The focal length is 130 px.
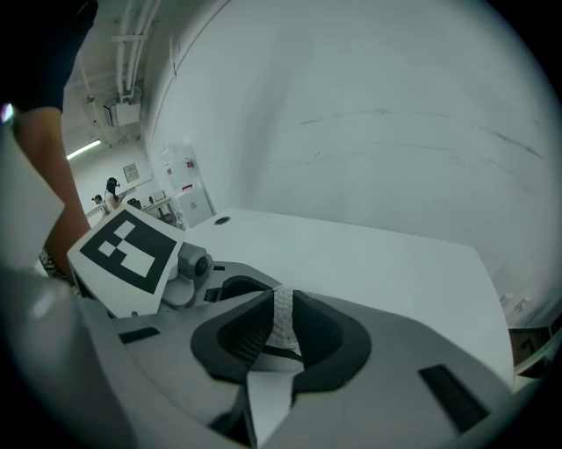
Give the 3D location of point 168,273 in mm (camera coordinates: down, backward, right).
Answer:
(35, -74, -81)

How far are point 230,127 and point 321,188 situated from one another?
0.624 m

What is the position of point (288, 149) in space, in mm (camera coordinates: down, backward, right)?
(-321, -524, 27)

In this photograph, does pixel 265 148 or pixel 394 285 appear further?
pixel 265 148

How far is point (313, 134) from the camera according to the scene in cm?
43.5

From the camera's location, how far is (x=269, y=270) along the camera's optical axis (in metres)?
0.259

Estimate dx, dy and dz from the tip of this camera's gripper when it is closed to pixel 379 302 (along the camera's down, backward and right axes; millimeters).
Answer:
(63, -49, 153)

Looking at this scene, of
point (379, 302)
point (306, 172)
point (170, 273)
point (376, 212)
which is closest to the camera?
point (170, 273)

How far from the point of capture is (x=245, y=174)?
2.464ft

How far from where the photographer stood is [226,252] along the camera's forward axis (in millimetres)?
332

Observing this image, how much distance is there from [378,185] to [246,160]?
65.4 cm

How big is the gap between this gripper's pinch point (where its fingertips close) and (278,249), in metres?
0.202

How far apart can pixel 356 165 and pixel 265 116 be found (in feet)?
1.444

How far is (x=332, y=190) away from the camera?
0.506 meters

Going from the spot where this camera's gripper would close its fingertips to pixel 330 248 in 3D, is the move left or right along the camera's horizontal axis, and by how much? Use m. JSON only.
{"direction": "right", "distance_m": 0.114}

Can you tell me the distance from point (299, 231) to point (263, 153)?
18.31 inches

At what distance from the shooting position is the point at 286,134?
0.492 meters

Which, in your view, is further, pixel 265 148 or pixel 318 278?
pixel 265 148

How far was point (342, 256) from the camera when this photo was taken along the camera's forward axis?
0.833 ft

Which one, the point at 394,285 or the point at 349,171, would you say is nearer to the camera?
the point at 394,285

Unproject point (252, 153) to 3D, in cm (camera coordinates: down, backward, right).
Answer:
(-37.2, -64.3, -15.6)

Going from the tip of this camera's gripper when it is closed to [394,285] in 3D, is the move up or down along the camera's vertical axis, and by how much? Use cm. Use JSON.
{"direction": "down", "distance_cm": 4.8}

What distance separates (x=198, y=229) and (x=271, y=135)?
20.06 inches

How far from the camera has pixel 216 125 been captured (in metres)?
0.688

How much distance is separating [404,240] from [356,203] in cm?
25.7

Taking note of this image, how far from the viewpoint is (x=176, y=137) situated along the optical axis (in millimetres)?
1099

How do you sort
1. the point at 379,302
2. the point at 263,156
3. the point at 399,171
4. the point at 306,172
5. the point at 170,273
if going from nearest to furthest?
the point at 170,273, the point at 379,302, the point at 399,171, the point at 306,172, the point at 263,156
